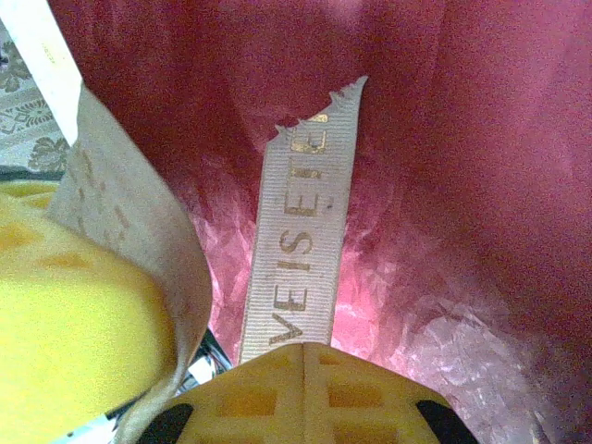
1. How far does the spot at (43, 78) sit from the spot at (534, 170)? (Unit: meters) No need to be exact. Tell me briefly.
Looks like 0.51 m.
2. Find the real distance, not the image one, between the spot at (330, 256) and the spot at (424, 39). (Unit: meters) No need to be exact. Answer in a sentence.
The distance is about 0.06 m.
3. Which has the lower depth value, the spot at (424, 39) or the spot at (43, 78)? Answer in a sentence.
The spot at (424, 39) is nearer.
4. how far away is the spot at (253, 404) from the camera in this shot
(Unit: meters) No need to be exact. Tell me briefly.
Somewhere near 0.07 m.
5. Does the spot at (330, 256) fall at a range of less than 0.22 m from the camera? (yes/no)
yes
6. How far does the camera sit from the spot at (330, 222)? (Unit: meters) No need to be exact. Tell me briefly.
About 0.11 m.
7. Is the spot at (288, 228) at less than 0.16 m from the camera? (yes/no)
yes
8. Taking depth into account, what's the distance between the spot at (330, 222) and the spot at (253, 404)? (Unit: meters) No need to be exact. Tell me briefly.
Approximately 0.06 m.
